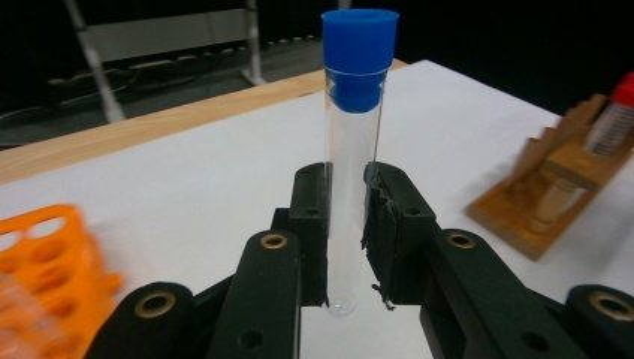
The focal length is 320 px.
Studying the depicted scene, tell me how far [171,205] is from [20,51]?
1419 millimetres

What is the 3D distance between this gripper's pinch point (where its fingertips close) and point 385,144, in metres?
0.280

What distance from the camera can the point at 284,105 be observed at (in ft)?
1.425

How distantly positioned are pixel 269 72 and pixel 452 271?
80.49 inches

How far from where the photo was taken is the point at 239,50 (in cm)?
220.9

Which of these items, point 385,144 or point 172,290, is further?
point 385,144

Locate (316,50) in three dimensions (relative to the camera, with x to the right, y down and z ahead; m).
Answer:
(0.003, -0.928, 2.321)

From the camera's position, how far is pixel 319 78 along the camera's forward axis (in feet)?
1.805

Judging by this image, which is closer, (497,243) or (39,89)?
(497,243)

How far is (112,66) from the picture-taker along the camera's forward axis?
1810mm

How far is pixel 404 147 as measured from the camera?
14.90 inches

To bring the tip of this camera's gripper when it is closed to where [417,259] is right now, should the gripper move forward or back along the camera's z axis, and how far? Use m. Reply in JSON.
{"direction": "back", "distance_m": 0.035}

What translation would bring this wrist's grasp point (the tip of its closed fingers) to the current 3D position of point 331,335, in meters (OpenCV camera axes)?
(-0.001, 0.094, 0.096)

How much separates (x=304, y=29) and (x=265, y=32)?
319 millimetres

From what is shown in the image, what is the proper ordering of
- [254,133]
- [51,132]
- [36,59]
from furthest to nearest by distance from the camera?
[51,132]
[36,59]
[254,133]

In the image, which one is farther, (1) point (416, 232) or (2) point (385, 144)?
(2) point (385, 144)

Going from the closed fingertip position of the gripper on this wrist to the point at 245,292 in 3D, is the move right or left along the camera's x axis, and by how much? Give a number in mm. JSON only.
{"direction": "left", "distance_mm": 23}

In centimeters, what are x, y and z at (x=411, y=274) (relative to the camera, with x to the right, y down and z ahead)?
(2.4, 2.3, 7.9)

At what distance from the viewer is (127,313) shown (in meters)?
0.055

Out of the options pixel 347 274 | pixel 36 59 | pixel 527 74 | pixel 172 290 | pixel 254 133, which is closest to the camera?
pixel 172 290

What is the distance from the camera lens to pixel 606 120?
0.741 ft

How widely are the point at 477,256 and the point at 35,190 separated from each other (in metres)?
0.362

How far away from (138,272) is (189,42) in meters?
1.627

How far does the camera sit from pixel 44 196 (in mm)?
283

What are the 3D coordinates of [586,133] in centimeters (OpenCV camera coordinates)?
(21.5, -3.6, 25.4)

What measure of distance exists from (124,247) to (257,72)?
1.695 meters

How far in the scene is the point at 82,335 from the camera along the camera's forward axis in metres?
0.154
